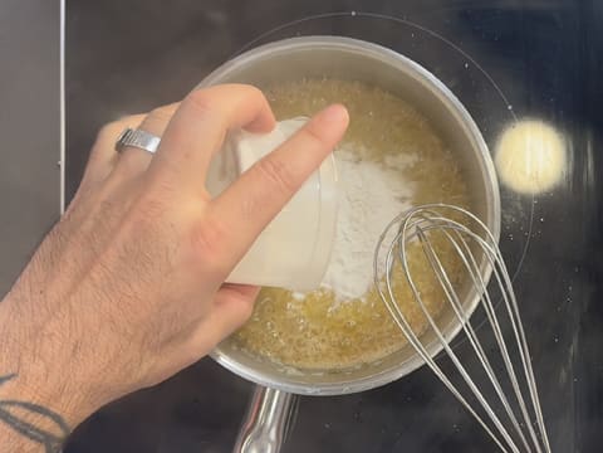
Q: How much extra distance from the camera does the point at (320, 100) have compared with the plastic measuring cup located at (293, 224)? (in inches) Number only.
A: 3.7
Q: How much extra distance from the camera does the point at (570, 37) have compared with the silver ring located at (137, 140)? (in inches) Number only.
A: 4.1
Q: How much extra distance from the camera does the point at (467, 48) have compared with the point at (189, 201)? (in inches) Number only.
A: 5.6
Q: Calculate the distance from the silver ring located at (137, 140) to the point at (570, 37). (in inches) Number only.
A: 9.9
